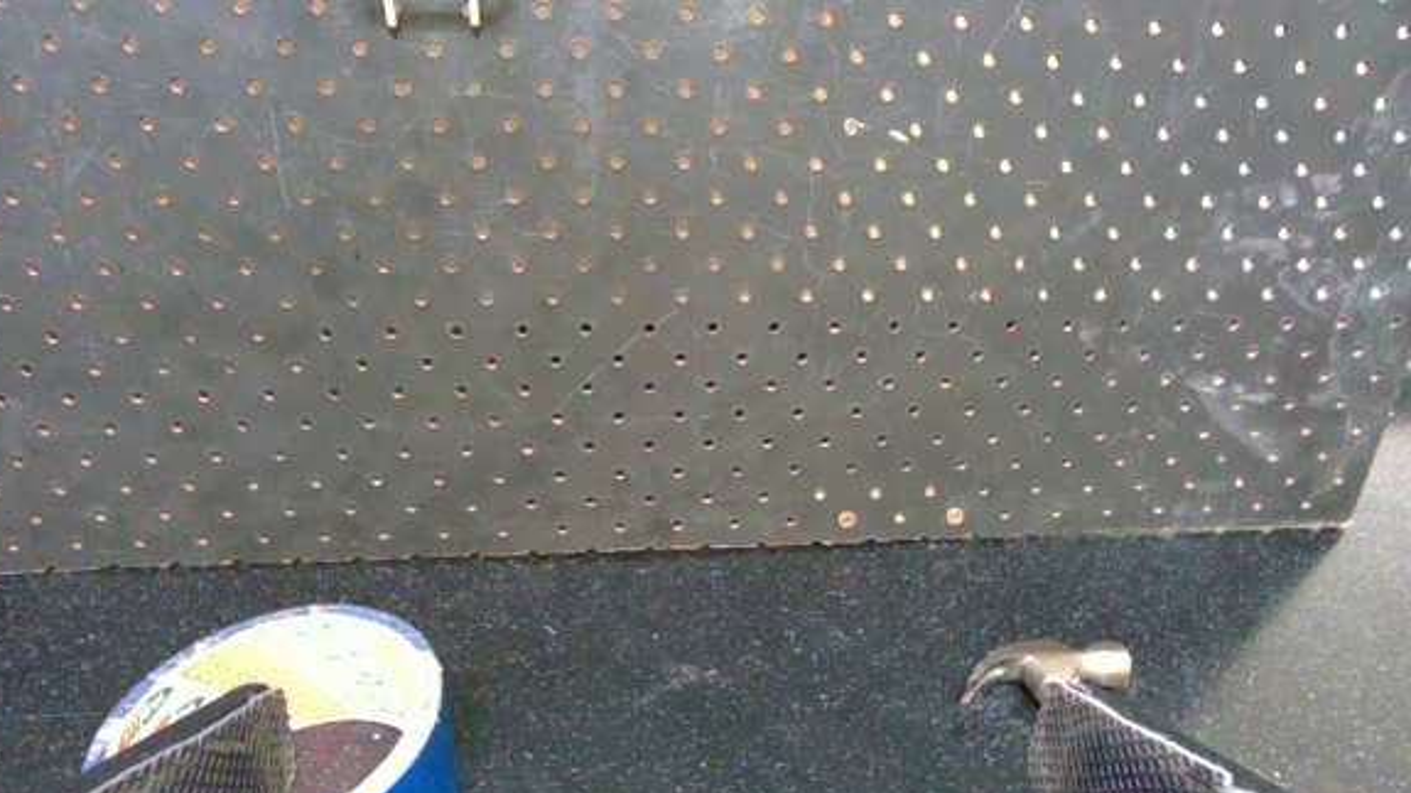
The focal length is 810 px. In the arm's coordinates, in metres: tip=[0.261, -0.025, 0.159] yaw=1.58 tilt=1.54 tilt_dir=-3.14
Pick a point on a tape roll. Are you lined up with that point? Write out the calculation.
Tape roll: pixel (344, 659)
Where the gripper would land, going straight down: below the picture
Gap right in the picture ≈ -0.106 m
Gap up in the picture ≈ 0.123 m
Picture right, in the arm's axes = (cos(yaw), sin(yaw)) = (cos(1.58), sin(1.58)) = (-0.009, 1.000)
Picture up, in the arm's axes = (-sin(yaw), cos(yaw)) = (-1.000, -0.009)
Move = gap right · picture right + gap up · picture up = -0.106 · (-0.009, 1.000) + 0.123 · (-1.000, -0.009) = (-0.122, -0.107) m
New position = tip + move = (0.261, -0.025) + (-0.122, -0.107) = (0.139, -0.132) m
Distance to move = √((-0.122)² + (-0.107)²) = 0.162 m
Lined up (within 0.02 m)? 0.162 ≥ 0.02, so no
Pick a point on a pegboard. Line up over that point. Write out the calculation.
Pegboard: pixel (710, 271)
Where the gripper would land, going straight down: below the picture
Gap right in the picture ≈ 0.014 m
Gap up in the picture ≈ 0.256 m
Picture right, in the arm's axes = (cos(yaw), sin(yaw)) = (cos(1.58), sin(1.58)) = (-0.009, 1.000)
Picture up, in the arm's axes = (-sin(yaw), cos(yaw)) = (-1.000, -0.009)
Move = gap right · picture right + gap up · picture up = 0.014 · (-0.009, 1.000) + 0.256 · (-1.000, -0.009) = (-0.256, 0.012) m
New position = tip + move = (0.261, -0.025) + (-0.256, 0.012) = (0.005, -0.013) m
Distance to move = √((-0.256)² + 0.012²) = 0.256 m
Lined up before the move (within 0.02 m)? 0.256 ≥ 0.02, so no
